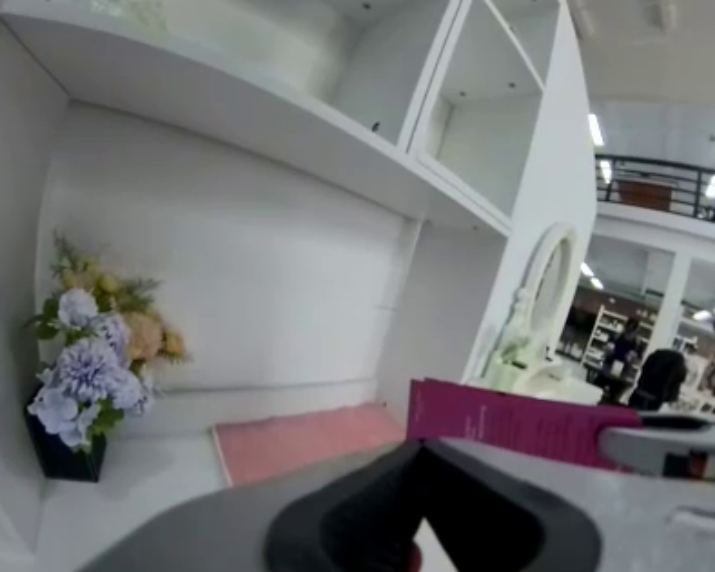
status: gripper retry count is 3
### Please estimate how far pixel (x=265, y=467) lies from the flat pink mat located at (x=309, y=438).
About 4.6 inches

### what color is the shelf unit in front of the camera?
white

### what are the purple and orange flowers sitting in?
a dark pot

### How far into the scene is the flat pink mat located at (x=309, y=438), counting from the camera?
About 20.8 inches

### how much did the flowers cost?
i can't tell the price of the flowers from a photo.

### ok so pixel (x=349, y=418) and pixel (x=352, y=144), which one is further away from the camera in this shot
Pixel (x=349, y=418)

### What's the distance from my viewpoint to pixel (x=528, y=463)?
About 2.7 inches

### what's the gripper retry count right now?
the gripper retry count is 3.

